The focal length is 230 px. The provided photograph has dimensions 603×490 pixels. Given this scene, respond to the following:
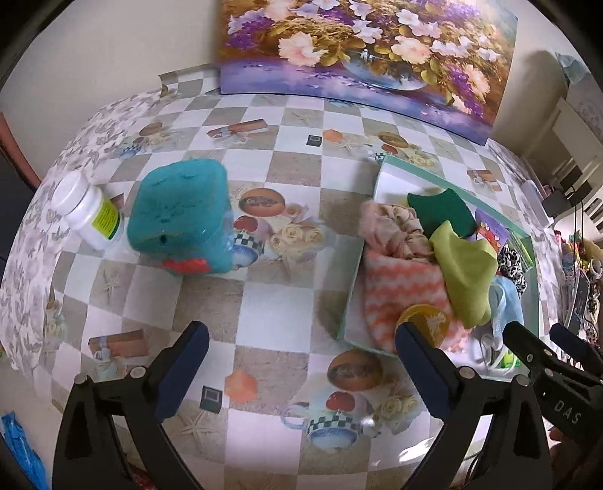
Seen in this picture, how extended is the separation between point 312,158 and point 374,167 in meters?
0.085

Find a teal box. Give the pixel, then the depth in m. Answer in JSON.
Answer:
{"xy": [181, 215], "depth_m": 0.143}

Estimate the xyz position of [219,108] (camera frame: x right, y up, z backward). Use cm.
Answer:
(-14.6, 27.0, -33.4)

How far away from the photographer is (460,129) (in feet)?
1.151

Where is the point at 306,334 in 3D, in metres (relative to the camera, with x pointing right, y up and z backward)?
(0.005, -0.067, -0.200)

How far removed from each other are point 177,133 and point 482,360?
1.776 feet

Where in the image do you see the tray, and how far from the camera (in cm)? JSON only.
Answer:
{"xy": [351, 294], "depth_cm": 19.5}

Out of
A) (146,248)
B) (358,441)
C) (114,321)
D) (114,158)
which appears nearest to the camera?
(146,248)

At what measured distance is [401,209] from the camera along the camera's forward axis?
20.9 centimetres

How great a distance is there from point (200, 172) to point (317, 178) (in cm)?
15.4

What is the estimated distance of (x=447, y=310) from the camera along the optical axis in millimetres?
175

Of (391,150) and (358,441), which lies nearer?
(358,441)

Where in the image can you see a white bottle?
(87, 211)

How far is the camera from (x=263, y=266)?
223mm

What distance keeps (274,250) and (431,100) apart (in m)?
0.425

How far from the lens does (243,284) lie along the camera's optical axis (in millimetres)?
215

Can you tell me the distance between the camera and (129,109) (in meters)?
0.354

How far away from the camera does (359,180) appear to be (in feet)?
0.904

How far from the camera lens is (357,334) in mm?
198

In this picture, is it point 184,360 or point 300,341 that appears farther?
point 300,341
